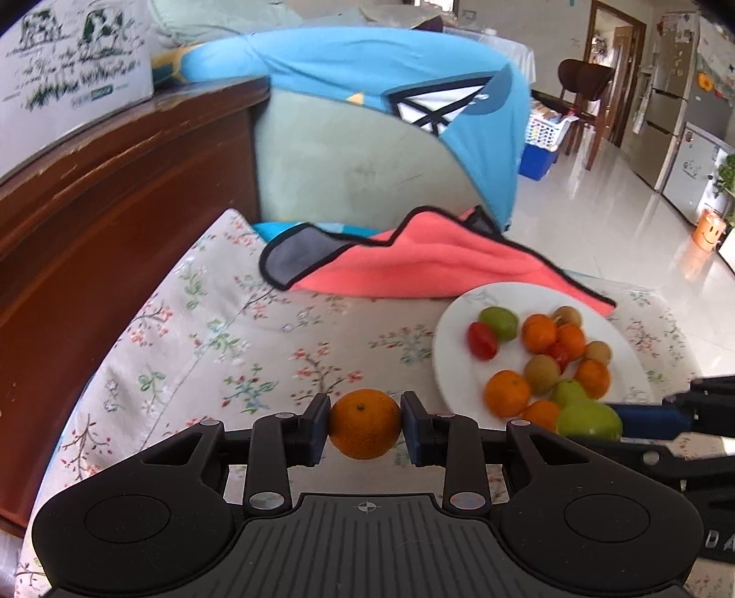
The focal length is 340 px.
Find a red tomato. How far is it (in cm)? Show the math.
Location: (481, 337)
Endpoints: (475, 321), (488, 360)
Span in the image = √((488 - 475)² + (360 - 321)²) = 41 px
True span ≈ 3.1 cm
Distance from the camera = focal length × true span / span in the image = 340 × 3.1 / 41 = 25.7 cm
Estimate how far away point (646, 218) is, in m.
1.490
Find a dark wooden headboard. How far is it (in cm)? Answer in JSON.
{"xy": [103, 215], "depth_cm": 17.7}
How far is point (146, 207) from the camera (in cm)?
21.9
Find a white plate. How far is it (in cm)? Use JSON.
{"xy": [463, 376], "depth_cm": 23.6}
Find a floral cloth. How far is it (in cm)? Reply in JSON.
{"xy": [218, 345], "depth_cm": 25.8}
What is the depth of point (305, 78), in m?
0.304
